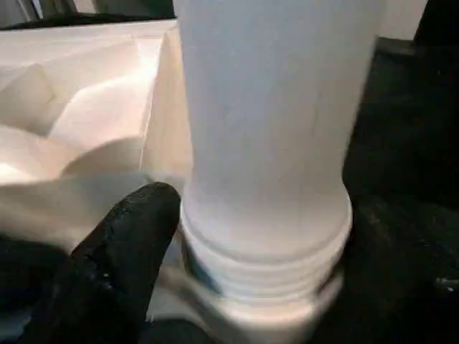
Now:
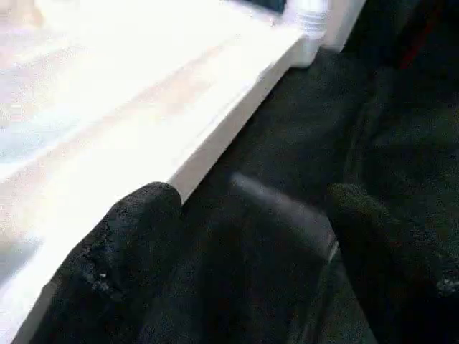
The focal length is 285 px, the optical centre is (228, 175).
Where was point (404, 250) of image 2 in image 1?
on the gripper
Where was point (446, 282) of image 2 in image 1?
on the gripper
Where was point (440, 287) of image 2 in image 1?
on the gripper
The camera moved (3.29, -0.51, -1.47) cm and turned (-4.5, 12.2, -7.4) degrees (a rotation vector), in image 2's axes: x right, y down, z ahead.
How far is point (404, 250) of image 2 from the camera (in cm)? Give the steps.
Same point in image 1: it moves with the camera, so can't triangulate
Depth ≈ 7.0 cm
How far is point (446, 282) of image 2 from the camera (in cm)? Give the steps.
Same point in image 1: it moves with the camera, so can't triangulate
Depth ≈ 6.0 cm
